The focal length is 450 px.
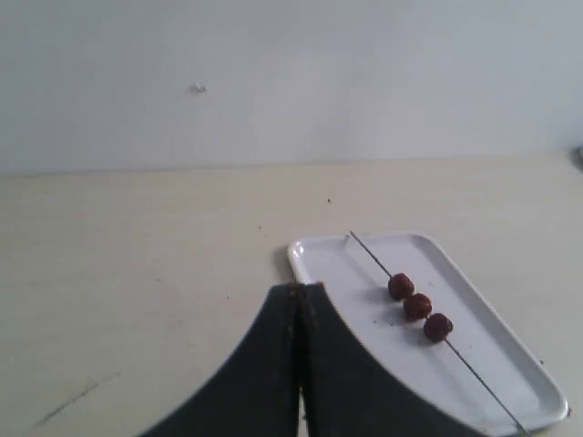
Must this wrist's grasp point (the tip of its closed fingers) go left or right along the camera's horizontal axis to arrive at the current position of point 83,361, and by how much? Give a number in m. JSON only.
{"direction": "left", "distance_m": 0.170}

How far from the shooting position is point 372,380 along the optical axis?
0.073 metres

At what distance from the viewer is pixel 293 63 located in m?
0.630

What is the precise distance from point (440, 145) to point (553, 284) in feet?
1.119

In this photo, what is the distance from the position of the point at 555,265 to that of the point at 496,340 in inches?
7.65

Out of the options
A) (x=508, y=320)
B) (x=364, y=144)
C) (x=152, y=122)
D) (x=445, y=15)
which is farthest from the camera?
(x=364, y=144)

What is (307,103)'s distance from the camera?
0.674 metres

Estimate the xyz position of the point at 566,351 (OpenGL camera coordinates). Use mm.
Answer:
(275, -153, -450)

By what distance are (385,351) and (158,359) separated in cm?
20.3

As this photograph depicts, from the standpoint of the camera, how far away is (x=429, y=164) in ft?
2.616

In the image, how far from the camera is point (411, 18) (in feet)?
2.131

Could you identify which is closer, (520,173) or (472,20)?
(472,20)

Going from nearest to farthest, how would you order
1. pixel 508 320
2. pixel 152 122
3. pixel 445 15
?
pixel 508 320 < pixel 152 122 < pixel 445 15

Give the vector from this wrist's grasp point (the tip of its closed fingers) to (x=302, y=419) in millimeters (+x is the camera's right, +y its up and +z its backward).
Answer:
(8, -138, -227)

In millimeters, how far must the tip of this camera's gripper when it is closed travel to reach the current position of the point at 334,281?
378

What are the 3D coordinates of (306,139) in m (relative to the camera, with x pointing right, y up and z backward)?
(0.026, 0.093, -0.711)

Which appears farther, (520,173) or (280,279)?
(520,173)

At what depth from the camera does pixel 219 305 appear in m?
0.441

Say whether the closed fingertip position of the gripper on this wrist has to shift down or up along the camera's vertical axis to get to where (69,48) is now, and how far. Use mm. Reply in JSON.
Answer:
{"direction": "up", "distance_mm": 207}

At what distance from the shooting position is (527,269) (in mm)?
562

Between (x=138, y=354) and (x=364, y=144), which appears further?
(x=364, y=144)

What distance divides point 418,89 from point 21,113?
22.34 inches

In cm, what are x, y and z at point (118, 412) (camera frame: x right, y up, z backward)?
(-12.7, -16.0, -33.6)

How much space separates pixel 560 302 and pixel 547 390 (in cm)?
14.8

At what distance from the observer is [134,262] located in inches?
18.82

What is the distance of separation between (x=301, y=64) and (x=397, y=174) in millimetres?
247

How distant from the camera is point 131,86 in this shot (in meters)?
0.578
